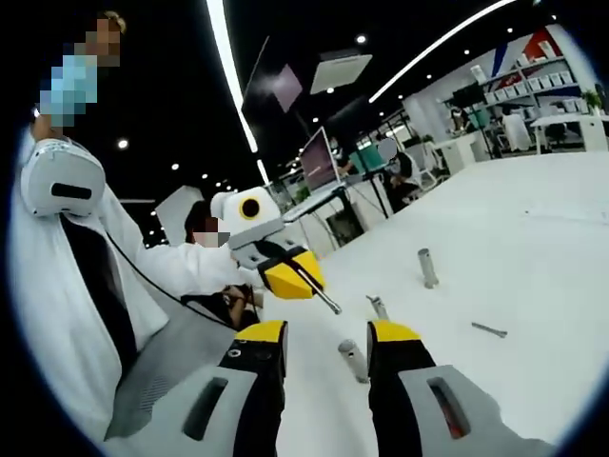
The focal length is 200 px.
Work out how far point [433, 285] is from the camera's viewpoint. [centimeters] The depth of point [433, 285] is 27.5 cm.
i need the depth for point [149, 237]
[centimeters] Measured from the camera, point [149, 237] is 413.9 cm away.
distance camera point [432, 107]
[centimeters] In camera coordinates, point [432, 107] has a depth of 420.4 cm.
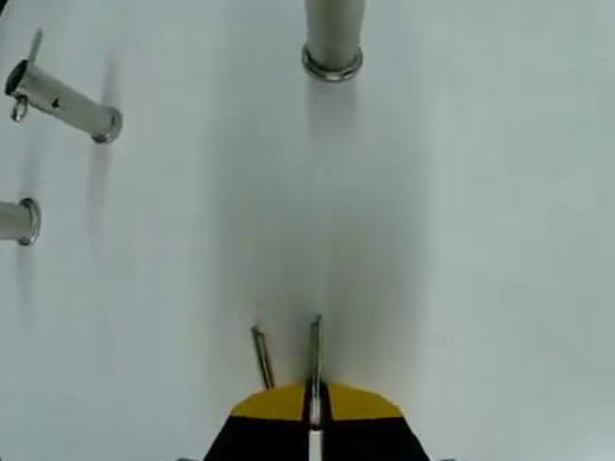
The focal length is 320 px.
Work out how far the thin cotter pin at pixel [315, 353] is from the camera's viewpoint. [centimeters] The depth of the thin cotter pin at pixel [315, 353] is 11.8 cm.
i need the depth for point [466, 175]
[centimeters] Measured from the camera, point [466, 175] is 11.9 cm away.
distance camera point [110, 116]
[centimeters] In camera coordinates, point [110, 116] has a depth of 12.0 cm.
